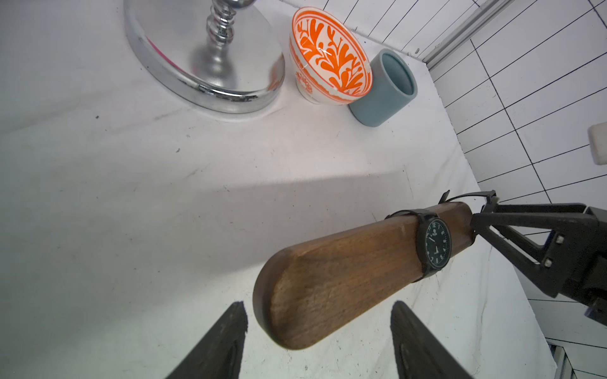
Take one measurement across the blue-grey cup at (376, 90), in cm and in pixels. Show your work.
Actual span ≈ 9.9 cm
Edge pixels: (351, 111), (407, 66)
Span in the image = √((407 - 351)² + (111 - 66)²) = 72 px
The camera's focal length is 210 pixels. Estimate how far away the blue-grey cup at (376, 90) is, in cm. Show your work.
Depth = focal length × actual span / span in the image = 210 × 9.9 / 72 = 28.9 cm
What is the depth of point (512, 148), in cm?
50.6
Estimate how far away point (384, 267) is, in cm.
14.9
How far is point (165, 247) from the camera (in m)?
0.154
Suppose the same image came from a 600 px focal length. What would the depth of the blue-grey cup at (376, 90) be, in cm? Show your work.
Depth = focal length × actual span / span in the image = 600 × 9.9 / 72 = 82.5 cm
